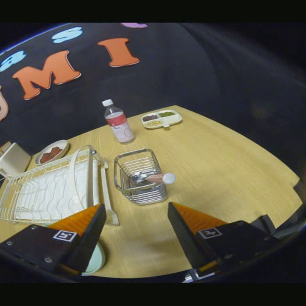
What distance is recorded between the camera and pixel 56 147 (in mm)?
546

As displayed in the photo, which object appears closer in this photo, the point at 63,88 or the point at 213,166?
the point at 213,166

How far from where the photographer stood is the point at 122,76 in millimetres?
542

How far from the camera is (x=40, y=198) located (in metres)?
0.303

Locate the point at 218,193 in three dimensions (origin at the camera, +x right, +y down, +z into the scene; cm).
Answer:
(14.1, 9.5, 25.8)

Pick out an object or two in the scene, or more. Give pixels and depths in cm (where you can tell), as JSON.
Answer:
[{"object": "pale green plate", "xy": [96, 260]}, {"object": "white wire dish rack", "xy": [46, 193]}, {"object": "metal wire basket", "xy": [141, 176]}, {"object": "small plate", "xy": [51, 153], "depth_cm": 51.0}, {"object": "clear bottle", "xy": [118, 122]}, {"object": "cream box", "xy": [11, 160], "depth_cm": 38.1}]

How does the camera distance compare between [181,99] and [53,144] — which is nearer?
[53,144]

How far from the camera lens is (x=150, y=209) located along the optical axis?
0.852 feet

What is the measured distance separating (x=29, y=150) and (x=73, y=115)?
39.5 centimetres

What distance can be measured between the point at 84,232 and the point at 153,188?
0.608 ft

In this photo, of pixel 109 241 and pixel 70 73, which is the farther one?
pixel 70 73

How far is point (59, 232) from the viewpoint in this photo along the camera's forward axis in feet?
0.207

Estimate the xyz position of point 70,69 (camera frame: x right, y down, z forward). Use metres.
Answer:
(-0.345, -0.442, 0.437)

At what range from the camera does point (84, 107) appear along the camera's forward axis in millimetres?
576

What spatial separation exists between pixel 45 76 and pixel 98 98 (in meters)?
0.314

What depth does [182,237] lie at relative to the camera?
0.092 meters

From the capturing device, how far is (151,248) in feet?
0.619

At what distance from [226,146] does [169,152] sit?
0.174 meters
